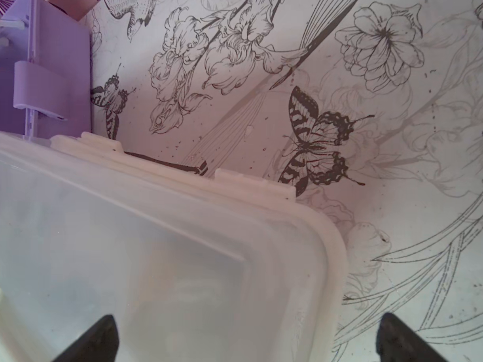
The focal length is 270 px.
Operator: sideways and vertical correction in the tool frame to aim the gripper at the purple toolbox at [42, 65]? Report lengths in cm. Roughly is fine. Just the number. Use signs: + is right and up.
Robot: (-23, 6)
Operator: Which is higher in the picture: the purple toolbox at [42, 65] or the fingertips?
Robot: the purple toolbox at [42, 65]
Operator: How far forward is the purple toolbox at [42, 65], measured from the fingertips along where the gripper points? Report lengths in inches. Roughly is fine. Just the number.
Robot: 10
